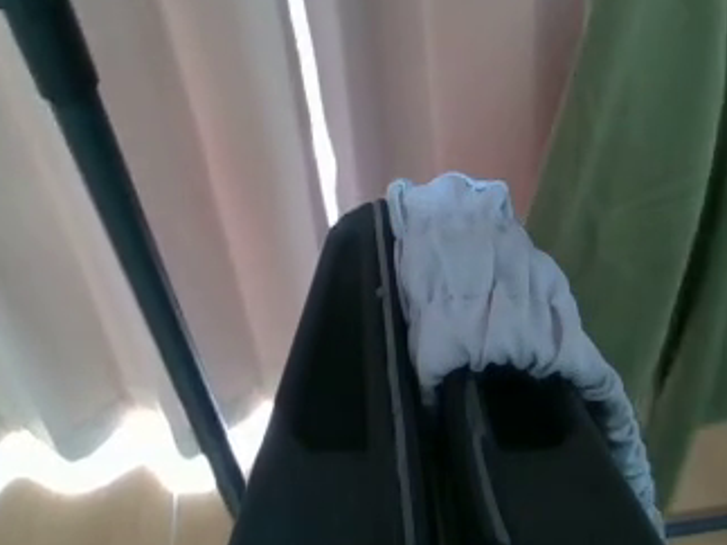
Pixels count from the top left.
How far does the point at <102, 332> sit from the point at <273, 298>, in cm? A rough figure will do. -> The real-world distance between the point at <273, 298> and the point at <102, 332> is approximately 26 cm.
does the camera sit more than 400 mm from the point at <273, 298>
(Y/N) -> Y
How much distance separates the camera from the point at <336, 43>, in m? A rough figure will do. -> The range from the camera to the point at <336, 43> is 0.58 m.
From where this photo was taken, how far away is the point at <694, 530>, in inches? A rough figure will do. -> Along the camera's viewing axis, the point at <694, 530> is 34 in out.
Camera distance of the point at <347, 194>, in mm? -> Along the camera's viewing axis, the point at <347, 194> is 684 mm out.
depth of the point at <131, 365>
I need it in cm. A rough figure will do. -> Relative to the camera, the point at <131, 365> sits at a depth of 96 cm.
